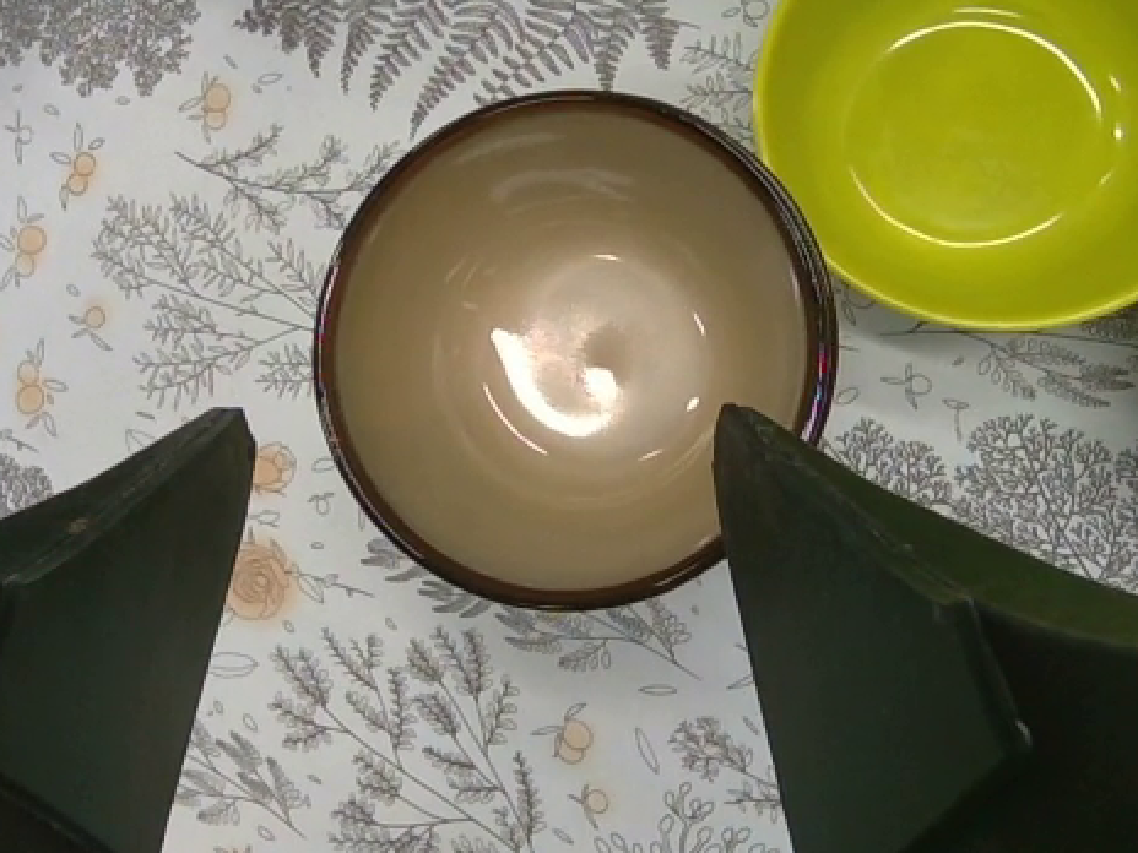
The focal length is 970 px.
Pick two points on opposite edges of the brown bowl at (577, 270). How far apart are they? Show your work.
True span ≈ 11.1 cm
Edges: (404, 547), (733, 145)
Apparent span = √((733 - 404)² + (547 - 145)²) = 519 px
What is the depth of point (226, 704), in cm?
33.1
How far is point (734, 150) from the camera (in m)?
0.203
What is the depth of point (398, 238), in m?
0.228
